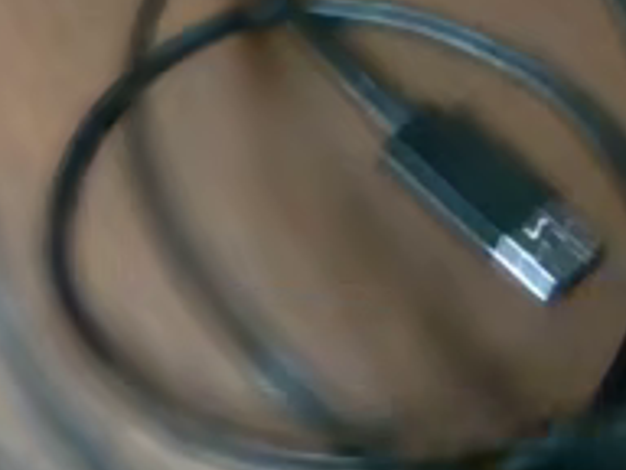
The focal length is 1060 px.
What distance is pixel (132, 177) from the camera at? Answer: 0.215 meters
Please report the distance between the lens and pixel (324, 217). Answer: 0.203 meters
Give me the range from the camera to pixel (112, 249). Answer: 0.210 meters
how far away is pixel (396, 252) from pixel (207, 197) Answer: 0.040 meters
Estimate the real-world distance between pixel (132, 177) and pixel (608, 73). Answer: 0.093 meters
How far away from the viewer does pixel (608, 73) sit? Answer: 0.200 meters
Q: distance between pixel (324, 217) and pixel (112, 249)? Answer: 0.043 meters
